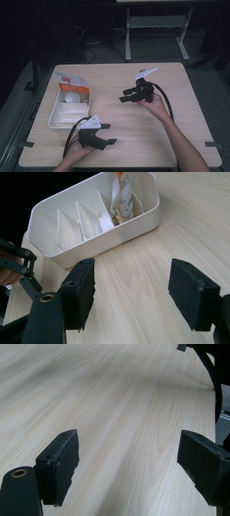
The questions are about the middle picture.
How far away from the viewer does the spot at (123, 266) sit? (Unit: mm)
Looks like 273 mm.

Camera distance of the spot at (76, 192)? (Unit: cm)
Approximately 34.4 cm.

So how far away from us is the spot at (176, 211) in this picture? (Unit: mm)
It's roughly 314 mm from the lens.

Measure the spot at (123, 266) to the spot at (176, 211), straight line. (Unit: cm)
I'd say 15.9 cm.

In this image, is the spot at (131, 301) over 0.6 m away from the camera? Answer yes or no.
No.

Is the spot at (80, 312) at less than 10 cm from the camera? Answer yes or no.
Yes.

